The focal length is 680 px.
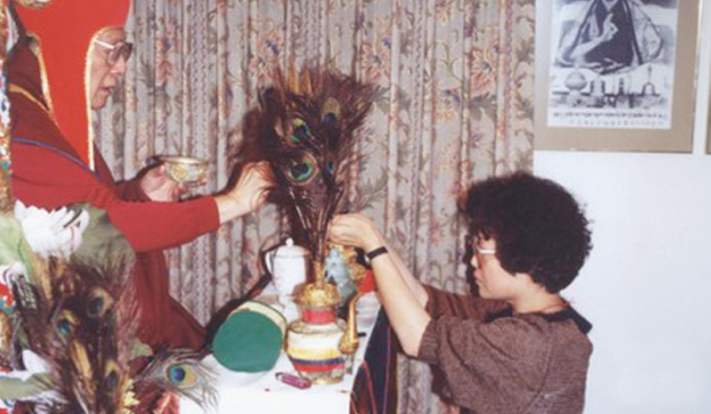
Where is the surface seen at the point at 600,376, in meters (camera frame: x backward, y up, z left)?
(-2.76, -0.68, -0.99)

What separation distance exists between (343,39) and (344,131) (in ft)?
4.27

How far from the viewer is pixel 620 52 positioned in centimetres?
255

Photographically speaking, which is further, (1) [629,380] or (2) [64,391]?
(1) [629,380]

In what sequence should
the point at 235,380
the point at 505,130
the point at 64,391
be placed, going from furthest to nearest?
1. the point at 505,130
2. the point at 235,380
3. the point at 64,391

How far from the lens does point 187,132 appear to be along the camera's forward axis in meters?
2.68

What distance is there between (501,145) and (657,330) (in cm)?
100

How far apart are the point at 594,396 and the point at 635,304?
1.35 feet

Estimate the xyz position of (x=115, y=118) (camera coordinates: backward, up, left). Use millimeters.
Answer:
(-2702, 353, 954)

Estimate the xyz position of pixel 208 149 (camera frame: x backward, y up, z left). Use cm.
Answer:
(-269, 23, 58)

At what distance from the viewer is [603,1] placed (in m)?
2.52

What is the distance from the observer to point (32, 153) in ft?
4.25

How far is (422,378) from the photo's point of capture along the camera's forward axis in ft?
8.96

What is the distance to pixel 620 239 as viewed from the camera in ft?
8.81

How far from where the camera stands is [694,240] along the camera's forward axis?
2.67m

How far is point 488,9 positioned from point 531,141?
0.51 metres

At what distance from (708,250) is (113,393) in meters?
2.50

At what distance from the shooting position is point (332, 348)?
125cm

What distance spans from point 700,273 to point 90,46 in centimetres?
240

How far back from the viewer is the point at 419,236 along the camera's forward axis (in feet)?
8.60

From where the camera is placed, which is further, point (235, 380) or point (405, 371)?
point (405, 371)

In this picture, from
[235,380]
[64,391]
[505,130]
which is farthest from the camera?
[505,130]
